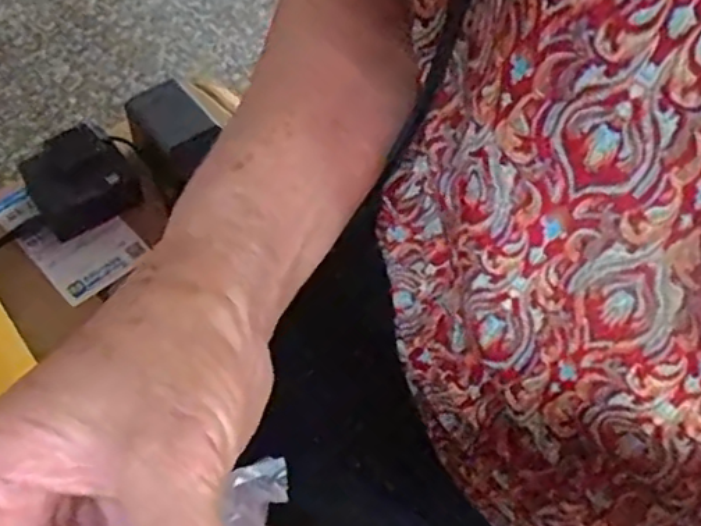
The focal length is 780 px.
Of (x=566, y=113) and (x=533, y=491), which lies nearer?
(x=566, y=113)

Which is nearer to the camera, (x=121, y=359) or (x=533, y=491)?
(x=121, y=359)

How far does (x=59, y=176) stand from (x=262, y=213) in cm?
42.9

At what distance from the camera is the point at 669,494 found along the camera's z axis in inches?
10.86

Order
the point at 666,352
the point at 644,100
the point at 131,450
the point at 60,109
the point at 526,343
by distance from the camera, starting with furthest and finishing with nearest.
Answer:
the point at 60,109 > the point at 526,343 > the point at 666,352 > the point at 644,100 > the point at 131,450

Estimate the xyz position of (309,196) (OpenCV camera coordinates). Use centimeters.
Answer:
(-1.4, -2.2, 25.4)

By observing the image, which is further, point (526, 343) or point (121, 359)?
point (526, 343)

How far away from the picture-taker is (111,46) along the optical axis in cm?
112.7

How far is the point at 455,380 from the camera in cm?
32.4

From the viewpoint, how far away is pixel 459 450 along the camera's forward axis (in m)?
0.329

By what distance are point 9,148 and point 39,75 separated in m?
0.141

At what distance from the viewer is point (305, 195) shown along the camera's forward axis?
0.252m

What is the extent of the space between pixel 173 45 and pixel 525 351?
98.3 cm

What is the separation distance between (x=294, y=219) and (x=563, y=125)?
84 millimetres

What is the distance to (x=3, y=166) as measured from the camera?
986mm

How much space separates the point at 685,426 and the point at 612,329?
0.037 m

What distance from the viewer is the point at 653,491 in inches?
11.13

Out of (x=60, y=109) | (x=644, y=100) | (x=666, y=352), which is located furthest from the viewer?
(x=60, y=109)

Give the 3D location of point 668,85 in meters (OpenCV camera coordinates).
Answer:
(0.079, -0.045, 0.205)

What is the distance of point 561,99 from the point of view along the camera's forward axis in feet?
0.733

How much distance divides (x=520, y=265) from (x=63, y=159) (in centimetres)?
45.4

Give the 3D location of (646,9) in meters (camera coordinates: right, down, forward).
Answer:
(0.072, -0.063, 0.199)

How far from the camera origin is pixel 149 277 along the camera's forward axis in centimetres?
20.5
